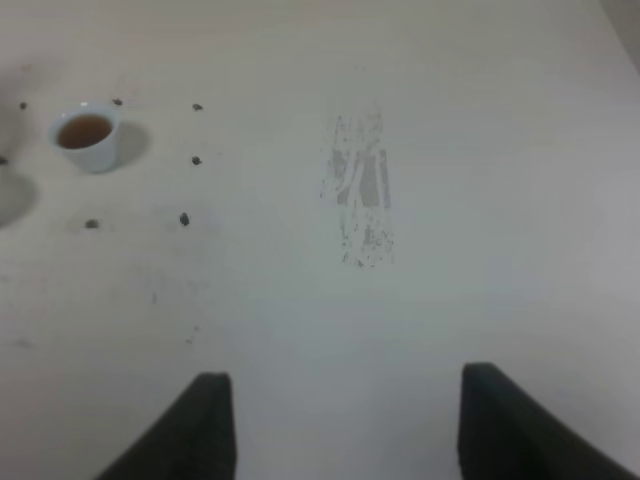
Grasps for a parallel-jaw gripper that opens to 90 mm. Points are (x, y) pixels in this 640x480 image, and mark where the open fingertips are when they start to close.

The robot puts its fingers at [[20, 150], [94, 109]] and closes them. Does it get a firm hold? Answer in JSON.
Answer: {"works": false, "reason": "misses"}

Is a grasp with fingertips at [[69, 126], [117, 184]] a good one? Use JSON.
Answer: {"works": true}

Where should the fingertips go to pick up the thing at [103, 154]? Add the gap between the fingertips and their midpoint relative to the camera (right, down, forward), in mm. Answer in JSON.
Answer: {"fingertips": [[46, 168], [140, 136]], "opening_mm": 79, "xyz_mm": [-186, -76, 505]}

